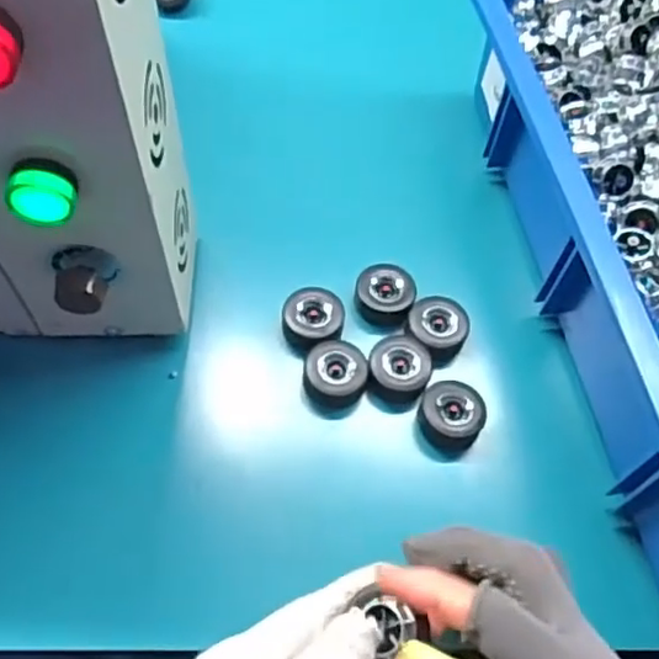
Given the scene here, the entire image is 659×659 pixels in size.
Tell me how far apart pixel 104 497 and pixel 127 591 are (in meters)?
0.07

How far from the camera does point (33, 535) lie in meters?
0.48

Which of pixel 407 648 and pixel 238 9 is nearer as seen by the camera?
pixel 407 648

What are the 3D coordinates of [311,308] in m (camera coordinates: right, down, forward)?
(-0.011, -0.013, 0.453)

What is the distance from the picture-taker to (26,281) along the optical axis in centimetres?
38.5

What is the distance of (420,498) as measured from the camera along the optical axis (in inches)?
23.29

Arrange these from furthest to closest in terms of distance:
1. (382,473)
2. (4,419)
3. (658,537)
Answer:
1. (382,473)
2. (4,419)
3. (658,537)

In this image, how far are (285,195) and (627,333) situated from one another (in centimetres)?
47.6

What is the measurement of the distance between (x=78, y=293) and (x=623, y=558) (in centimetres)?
32.2

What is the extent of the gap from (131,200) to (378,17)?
0.54 metres

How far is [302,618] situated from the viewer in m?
0.33

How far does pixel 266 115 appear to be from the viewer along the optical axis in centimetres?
77.5

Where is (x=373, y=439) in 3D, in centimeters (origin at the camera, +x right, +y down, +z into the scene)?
(3.8, 9.4, 63.5)

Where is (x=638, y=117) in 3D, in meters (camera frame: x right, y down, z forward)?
(0.184, -0.126, 0.443)

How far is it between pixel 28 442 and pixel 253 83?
1.487 feet

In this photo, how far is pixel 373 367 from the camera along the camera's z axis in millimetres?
439

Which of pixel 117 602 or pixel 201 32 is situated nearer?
pixel 117 602

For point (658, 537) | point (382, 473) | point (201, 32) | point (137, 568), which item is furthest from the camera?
point (201, 32)

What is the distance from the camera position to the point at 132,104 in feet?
0.97

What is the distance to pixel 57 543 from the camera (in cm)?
49.0

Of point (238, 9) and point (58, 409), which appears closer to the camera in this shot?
point (58, 409)

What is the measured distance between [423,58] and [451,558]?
603 mm

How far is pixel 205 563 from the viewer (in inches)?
21.44
